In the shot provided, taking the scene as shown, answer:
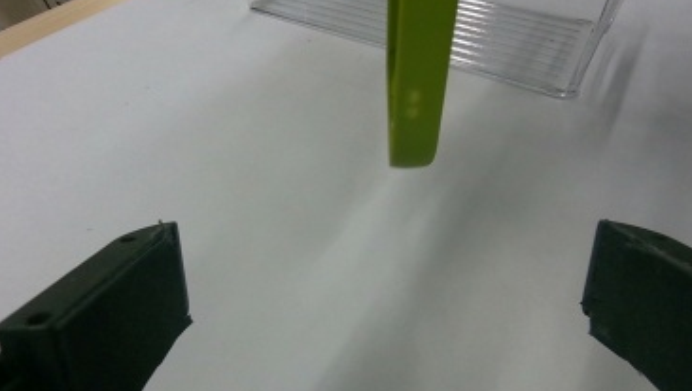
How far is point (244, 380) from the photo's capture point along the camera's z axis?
150 millimetres

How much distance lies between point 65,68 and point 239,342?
0.828 ft

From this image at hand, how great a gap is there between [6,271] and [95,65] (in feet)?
0.553

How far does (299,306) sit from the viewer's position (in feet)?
0.551

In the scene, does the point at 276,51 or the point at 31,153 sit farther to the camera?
the point at 276,51

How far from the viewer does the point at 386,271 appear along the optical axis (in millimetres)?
177

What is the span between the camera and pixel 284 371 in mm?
151

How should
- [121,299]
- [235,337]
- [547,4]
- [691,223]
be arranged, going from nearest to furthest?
[121,299], [235,337], [691,223], [547,4]

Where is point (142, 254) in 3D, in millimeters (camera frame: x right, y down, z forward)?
(-37, 11, 74)

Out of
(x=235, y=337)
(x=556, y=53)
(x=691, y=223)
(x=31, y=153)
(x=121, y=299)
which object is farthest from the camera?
(x=556, y=53)

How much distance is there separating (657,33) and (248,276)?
12.92 inches

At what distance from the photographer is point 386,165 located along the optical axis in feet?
0.717

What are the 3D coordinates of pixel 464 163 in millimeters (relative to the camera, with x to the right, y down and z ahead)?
(63, -17, 217)

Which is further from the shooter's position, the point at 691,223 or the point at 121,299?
the point at 691,223

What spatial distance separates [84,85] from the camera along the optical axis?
0.906 ft

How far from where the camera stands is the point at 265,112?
0.251 m

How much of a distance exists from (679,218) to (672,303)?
156 millimetres

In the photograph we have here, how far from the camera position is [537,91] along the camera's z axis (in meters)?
0.254

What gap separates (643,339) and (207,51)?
0.991 ft

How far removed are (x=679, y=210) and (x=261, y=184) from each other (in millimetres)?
204

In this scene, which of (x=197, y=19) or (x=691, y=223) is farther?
(x=197, y=19)

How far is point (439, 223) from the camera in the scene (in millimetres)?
192

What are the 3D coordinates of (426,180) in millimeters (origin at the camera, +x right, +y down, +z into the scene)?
(41, -8, 210)
